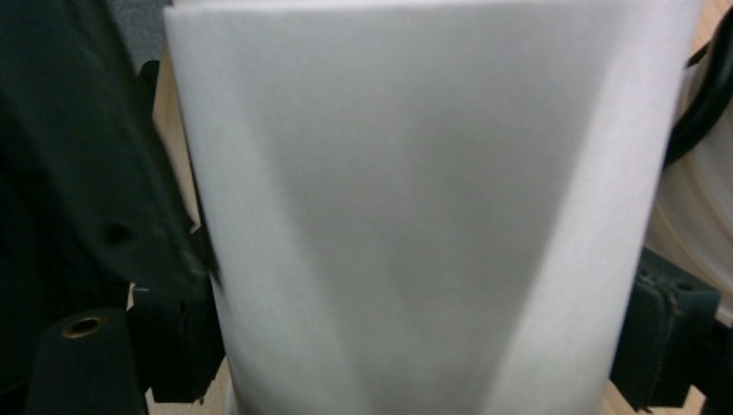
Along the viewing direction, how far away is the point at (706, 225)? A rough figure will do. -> 9 centimeters
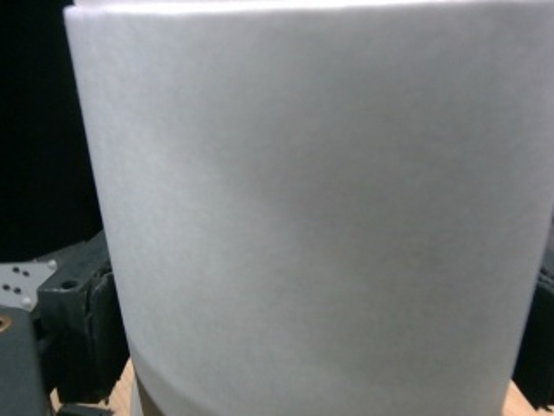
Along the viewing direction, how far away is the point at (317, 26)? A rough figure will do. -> 4 centimeters
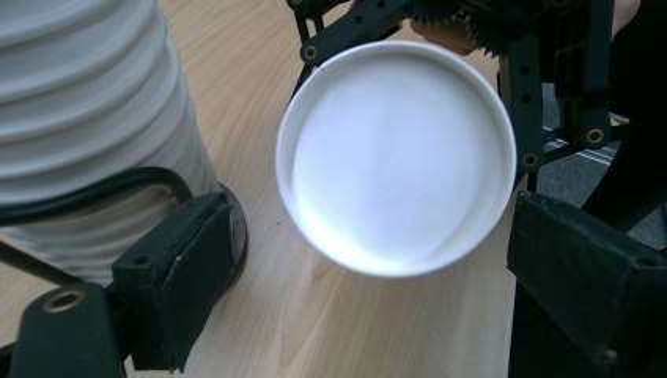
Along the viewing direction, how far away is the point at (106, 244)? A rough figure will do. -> 14 centimeters
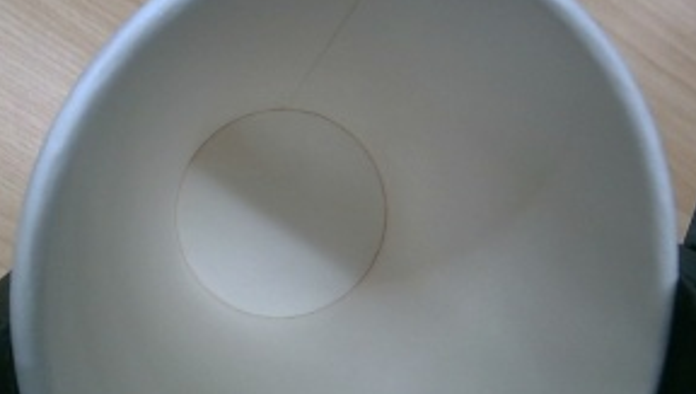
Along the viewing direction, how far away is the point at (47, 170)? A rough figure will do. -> 5 centimeters
